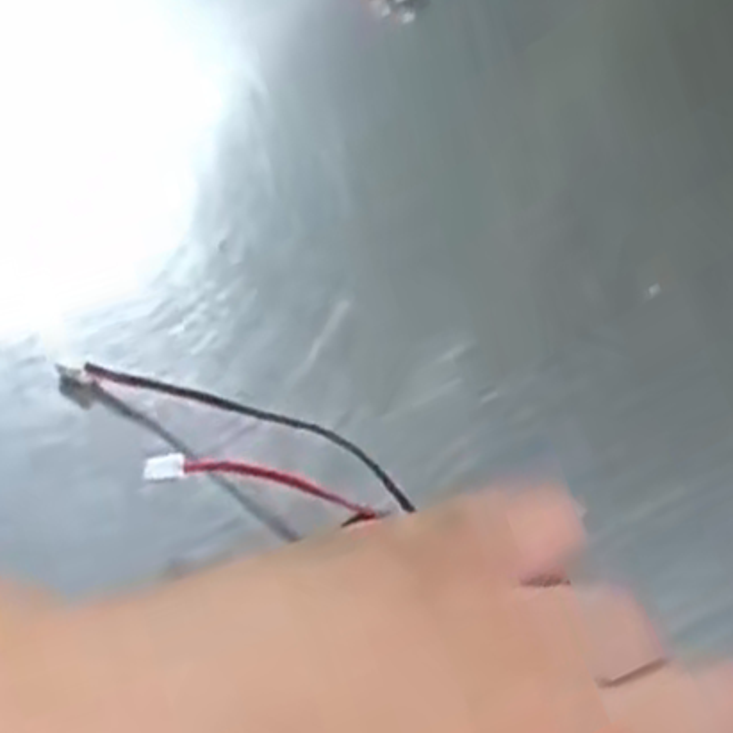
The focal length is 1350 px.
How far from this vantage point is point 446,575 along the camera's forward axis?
0.716 ft

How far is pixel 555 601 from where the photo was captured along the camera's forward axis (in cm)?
23.0

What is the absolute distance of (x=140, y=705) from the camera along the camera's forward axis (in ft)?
0.597

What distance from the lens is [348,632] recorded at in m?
0.200

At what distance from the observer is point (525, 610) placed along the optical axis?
0.734 feet

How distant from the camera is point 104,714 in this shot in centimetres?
18.0

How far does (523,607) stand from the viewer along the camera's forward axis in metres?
0.224

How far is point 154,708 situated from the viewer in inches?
7.18

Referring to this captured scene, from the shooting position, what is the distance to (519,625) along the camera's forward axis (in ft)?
0.723
